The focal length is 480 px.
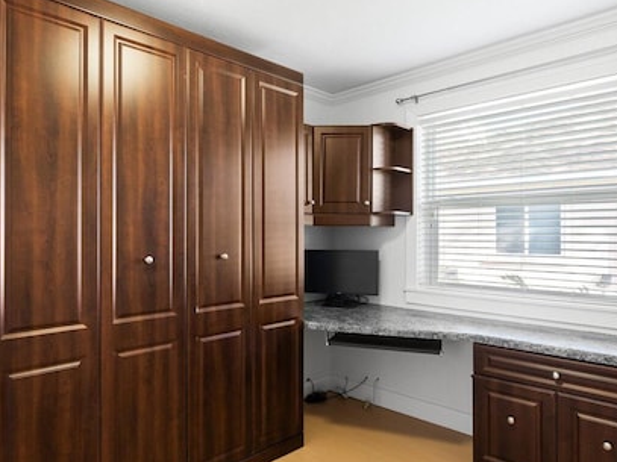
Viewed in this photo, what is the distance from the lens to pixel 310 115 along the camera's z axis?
4.08 m

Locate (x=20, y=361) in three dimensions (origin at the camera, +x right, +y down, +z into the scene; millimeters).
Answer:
(-1137, 514, 1785)

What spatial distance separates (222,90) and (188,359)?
56.5 inches

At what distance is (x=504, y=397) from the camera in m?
2.65

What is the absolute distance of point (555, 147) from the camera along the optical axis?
3.15 meters

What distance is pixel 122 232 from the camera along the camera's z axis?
6.95 ft

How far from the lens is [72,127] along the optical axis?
1955 mm

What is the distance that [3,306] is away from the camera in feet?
5.71

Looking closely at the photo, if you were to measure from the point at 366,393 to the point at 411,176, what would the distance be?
5.87ft

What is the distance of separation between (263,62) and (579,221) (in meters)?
2.10

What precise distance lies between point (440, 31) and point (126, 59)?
187 centimetres

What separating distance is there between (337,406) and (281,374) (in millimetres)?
1152

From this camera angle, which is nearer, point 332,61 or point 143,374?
point 143,374

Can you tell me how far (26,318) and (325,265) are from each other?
2.40 meters

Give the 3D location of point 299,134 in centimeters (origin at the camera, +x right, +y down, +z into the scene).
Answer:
(-7, -61, 309)

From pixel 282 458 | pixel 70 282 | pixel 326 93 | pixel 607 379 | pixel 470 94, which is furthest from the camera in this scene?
pixel 326 93

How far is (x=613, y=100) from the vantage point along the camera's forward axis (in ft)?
9.67

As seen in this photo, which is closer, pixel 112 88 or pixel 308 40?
pixel 112 88

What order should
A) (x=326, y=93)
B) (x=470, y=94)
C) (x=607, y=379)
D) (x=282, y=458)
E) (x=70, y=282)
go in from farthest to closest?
(x=326, y=93) > (x=470, y=94) > (x=282, y=458) > (x=607, y=379) > (x=70, y=282)

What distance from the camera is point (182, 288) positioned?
2364 mm

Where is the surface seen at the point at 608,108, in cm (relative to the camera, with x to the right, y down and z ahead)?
(171, -70, 297)

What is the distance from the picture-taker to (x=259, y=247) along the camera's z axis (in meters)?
2.80

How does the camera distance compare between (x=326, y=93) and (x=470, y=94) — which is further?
(x=326, y=93)
